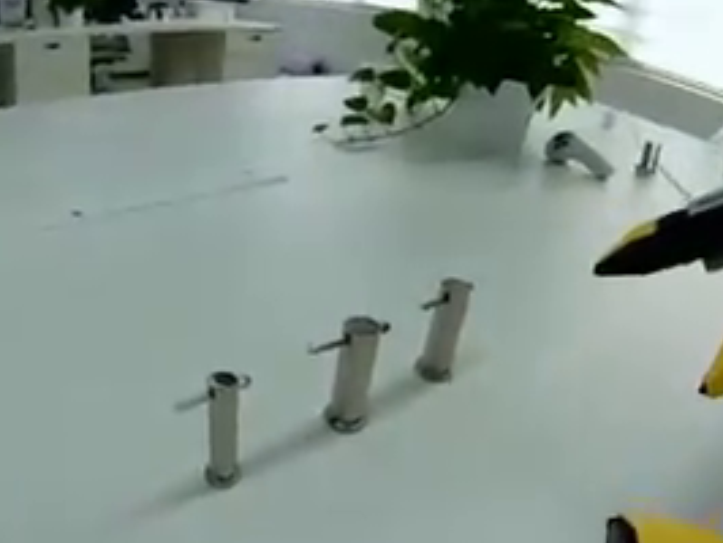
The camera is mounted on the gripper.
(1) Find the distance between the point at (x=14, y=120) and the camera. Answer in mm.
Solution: 816 mm.
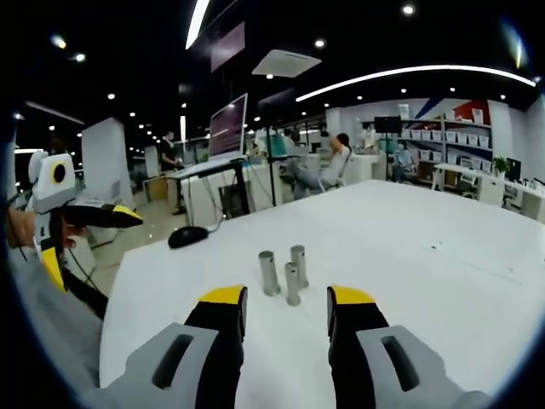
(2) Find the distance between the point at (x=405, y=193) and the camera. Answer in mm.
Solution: 633 mm.
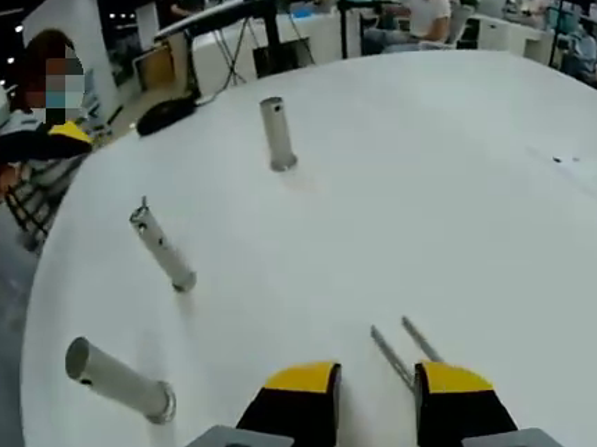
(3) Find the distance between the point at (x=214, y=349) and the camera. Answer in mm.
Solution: 151 mm.
